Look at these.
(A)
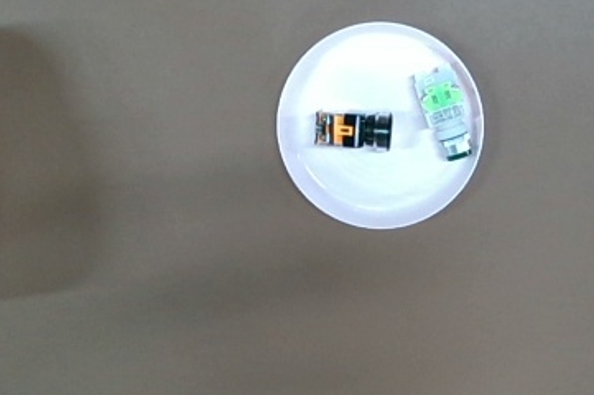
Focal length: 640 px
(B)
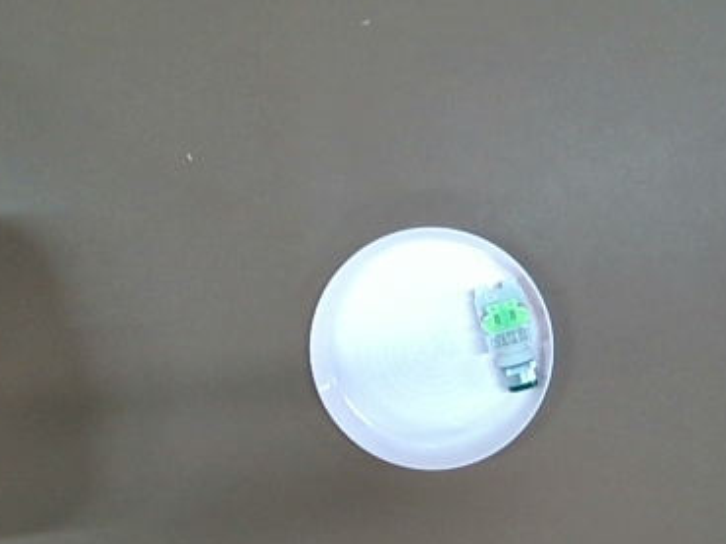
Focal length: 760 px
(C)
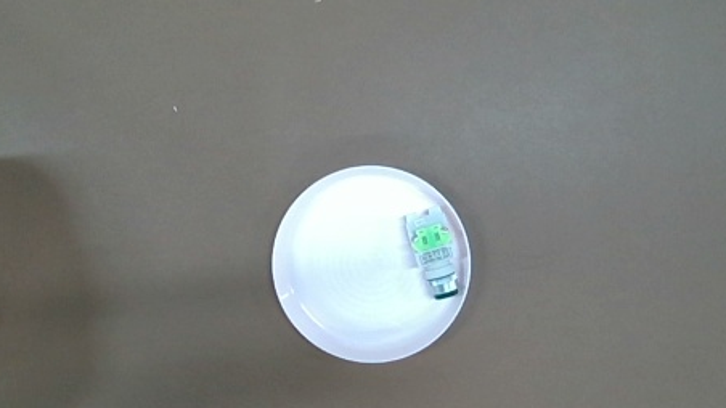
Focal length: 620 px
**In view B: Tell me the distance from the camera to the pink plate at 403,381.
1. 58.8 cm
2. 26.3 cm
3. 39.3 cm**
1. 58.8 cm

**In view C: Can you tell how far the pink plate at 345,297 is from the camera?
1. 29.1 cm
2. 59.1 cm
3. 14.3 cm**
2. 59.1 cm

